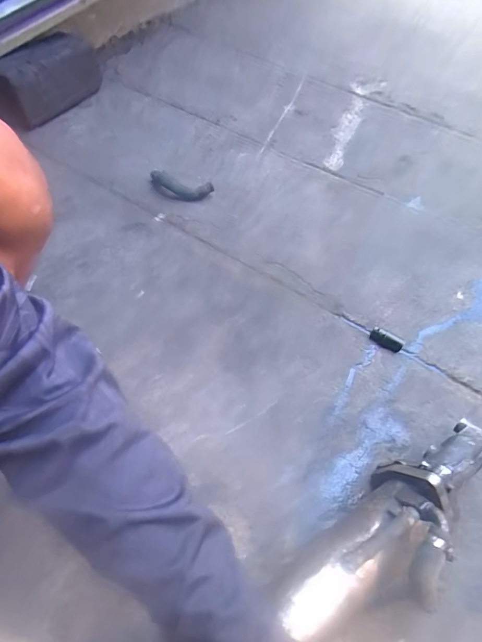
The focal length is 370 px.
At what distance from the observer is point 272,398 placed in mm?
615

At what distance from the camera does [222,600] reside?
0.735ft

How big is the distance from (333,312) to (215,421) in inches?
11.94

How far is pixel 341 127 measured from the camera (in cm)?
105.7

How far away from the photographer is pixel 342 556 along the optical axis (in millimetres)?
410

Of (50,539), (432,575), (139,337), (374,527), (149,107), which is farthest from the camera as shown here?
(149,107)

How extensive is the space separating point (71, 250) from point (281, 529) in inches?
23.80

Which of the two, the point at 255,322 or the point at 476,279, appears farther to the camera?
the point at 476,279

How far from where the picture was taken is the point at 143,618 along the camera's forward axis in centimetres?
45.6

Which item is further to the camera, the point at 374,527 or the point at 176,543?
the point at 374,527

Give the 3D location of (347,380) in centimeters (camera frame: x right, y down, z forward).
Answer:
(18.1, 10.2, 63.8)

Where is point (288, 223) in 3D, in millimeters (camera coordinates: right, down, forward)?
(105, -217, 835)

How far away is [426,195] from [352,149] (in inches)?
9.70

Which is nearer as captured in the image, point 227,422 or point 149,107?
point 227,422

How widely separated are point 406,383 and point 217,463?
0.34 meters

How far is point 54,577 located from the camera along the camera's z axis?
473 mm

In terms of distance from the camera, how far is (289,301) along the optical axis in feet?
2.35

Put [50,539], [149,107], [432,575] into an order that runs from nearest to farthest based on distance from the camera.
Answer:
[432,575]
[50,539]
[149,107]

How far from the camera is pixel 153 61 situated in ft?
3.56

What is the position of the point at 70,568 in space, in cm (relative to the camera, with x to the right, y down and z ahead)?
(-21.8, 31.8, 48.0)

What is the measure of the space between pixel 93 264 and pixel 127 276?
7.0 centimetres

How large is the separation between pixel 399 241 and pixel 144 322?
0.56 metres

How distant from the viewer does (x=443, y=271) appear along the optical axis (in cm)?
76.4
